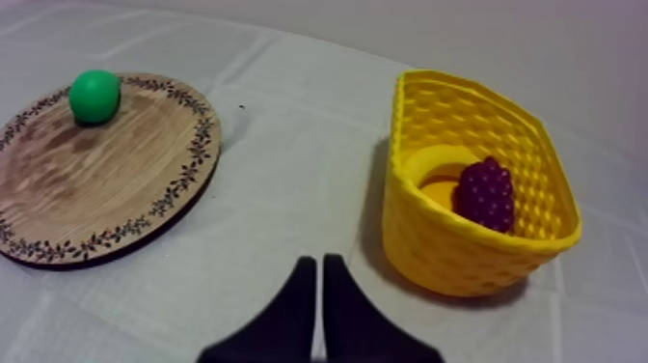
(1) How far back from the lens is the spot at pixel [514, 41]? No need to be exact.
Solution: around 56 centimeters
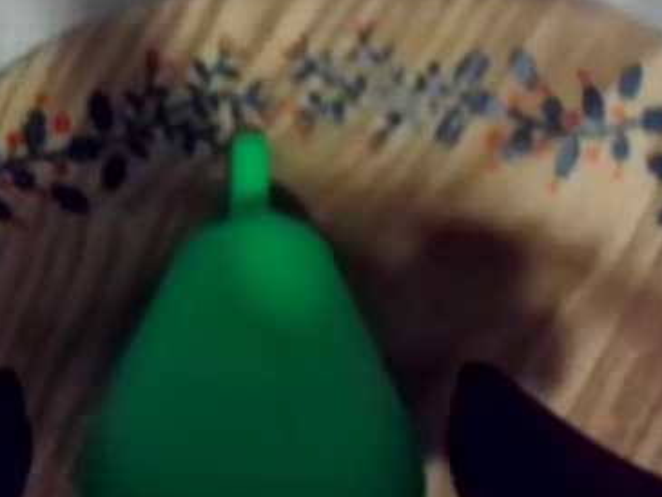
(2) How far back from the lens is the spot at pixel [214, 278]? No need to be exact.
Solution: around 11 centimeters
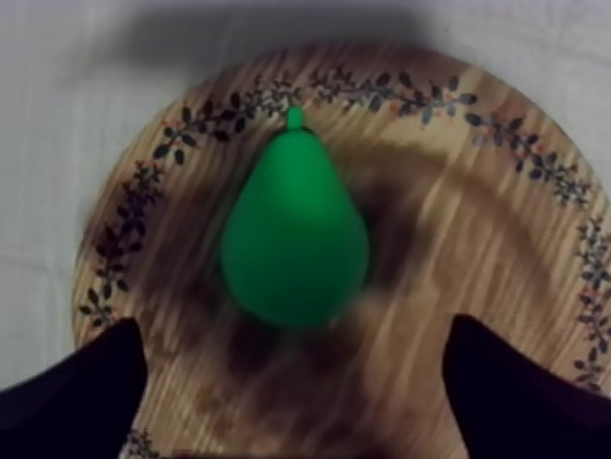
(3) How far back from the lens is the spot at pixel [599, 361]? No need to be exact.
Solution: around 22 centimeters
